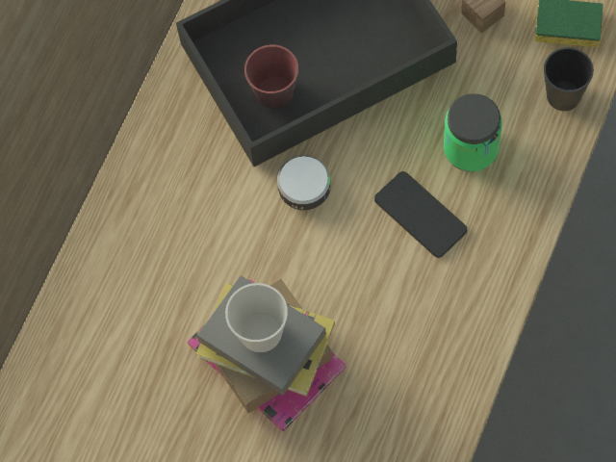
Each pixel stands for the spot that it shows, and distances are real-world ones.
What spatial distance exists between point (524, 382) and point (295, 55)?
0.870m

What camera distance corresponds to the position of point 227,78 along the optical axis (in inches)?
119.39

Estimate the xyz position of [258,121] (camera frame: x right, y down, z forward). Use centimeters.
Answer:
(-8.1, -17.9, 300.0)

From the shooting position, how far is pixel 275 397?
110.59 inches

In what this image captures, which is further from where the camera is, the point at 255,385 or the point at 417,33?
the point at 417,33

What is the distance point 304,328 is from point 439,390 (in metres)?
0.241

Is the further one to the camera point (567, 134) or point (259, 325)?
point (567, 134)

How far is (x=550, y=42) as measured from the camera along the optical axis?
9.937ft

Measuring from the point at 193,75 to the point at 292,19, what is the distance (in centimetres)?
19.1

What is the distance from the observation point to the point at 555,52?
292.0cm

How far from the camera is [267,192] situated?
2955 mm

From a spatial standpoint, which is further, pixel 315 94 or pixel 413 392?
pixel 315 94

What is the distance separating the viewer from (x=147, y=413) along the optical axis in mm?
2826

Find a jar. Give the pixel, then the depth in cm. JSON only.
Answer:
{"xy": [473, 133], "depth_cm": 284.8}

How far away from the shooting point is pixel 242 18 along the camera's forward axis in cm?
307.3

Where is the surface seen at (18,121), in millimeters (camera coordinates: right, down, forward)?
(-507, -191, 3206)

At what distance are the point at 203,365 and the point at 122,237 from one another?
256mm

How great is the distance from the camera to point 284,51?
2.958m
